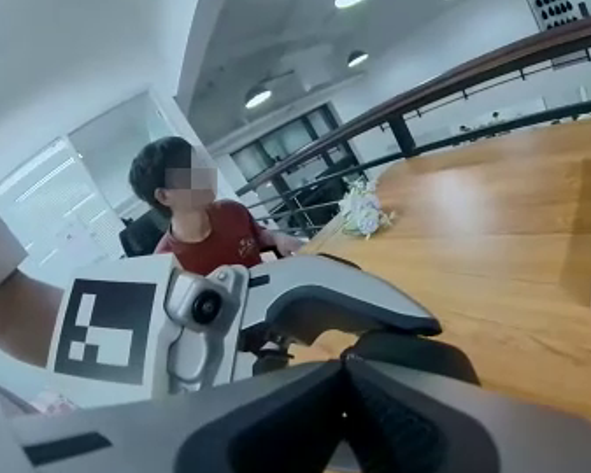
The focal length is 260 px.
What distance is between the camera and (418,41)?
4.311m

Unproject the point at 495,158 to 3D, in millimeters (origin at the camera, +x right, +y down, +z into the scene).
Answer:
(458, -184, 492)

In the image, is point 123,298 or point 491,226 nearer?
point 123,298

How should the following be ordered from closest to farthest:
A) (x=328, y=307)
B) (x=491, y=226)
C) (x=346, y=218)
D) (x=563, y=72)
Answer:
(x=328, y=307), (x=491, y=226), (x=346, y=218), (x=563, y=72)

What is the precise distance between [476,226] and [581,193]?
0.579 feet

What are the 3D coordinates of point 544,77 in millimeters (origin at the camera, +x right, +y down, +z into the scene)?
(4251, -2852, 2956)

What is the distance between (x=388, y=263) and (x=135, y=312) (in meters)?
0.390

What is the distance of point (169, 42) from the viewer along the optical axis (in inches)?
71.61

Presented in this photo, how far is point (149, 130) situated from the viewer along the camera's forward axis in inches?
111.81

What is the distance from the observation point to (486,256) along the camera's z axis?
11.86 inches

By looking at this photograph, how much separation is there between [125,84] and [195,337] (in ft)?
9.546

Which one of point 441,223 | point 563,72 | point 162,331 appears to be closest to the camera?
point 162,331

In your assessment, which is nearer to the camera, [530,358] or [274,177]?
[530,358]

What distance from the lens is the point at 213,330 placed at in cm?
13.6

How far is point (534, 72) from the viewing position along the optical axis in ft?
10.348

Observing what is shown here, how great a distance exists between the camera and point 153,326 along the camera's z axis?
0.400ft

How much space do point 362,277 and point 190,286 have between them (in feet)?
0.294

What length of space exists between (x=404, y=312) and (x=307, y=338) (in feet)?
0.248

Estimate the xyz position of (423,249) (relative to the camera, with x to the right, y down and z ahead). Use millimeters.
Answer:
(210, 23, 403)

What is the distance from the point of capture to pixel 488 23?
10.387ft

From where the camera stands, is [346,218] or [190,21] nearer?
[346,218]

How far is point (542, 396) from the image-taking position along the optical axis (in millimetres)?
139

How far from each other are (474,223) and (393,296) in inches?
13.46
